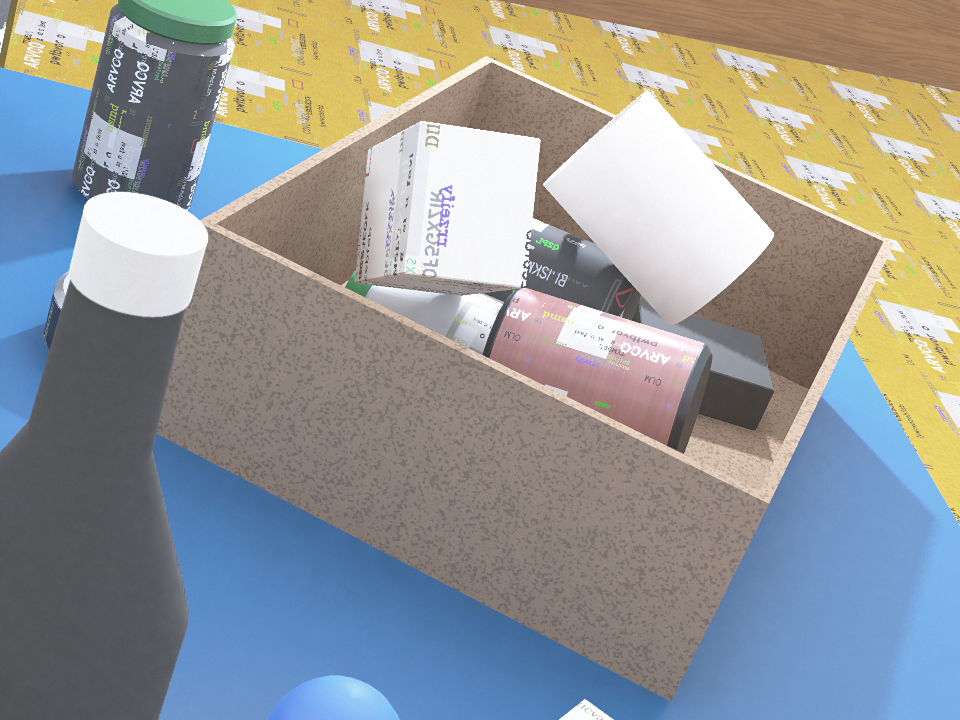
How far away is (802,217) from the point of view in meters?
1.131

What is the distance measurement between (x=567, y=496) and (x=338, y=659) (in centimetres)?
13.0

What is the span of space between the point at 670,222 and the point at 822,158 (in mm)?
3207

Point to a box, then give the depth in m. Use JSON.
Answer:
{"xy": [448, 210], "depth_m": 0.857}

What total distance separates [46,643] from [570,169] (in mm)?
584

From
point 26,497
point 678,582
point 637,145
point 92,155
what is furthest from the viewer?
point 92,155

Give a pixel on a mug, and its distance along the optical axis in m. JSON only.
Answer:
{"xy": [660, 210], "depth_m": 0.962}

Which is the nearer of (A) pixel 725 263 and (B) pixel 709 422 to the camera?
(A) pixel 725 263

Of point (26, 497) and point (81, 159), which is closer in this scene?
point (26, 497)

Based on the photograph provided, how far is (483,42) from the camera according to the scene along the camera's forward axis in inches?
156.94

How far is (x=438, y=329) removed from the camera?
3.187 ft

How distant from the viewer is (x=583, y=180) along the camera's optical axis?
0.967 metres

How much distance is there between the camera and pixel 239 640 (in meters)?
0.766

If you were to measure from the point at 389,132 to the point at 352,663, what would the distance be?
0.368m

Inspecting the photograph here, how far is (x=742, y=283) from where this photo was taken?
3.810ft

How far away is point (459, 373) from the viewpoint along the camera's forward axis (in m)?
0.807

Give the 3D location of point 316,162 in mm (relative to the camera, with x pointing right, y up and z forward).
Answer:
(-88, 107, 933)

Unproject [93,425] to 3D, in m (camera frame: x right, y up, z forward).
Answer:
(-0.095, -0.016, 0.423)

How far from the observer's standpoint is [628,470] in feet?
2.603
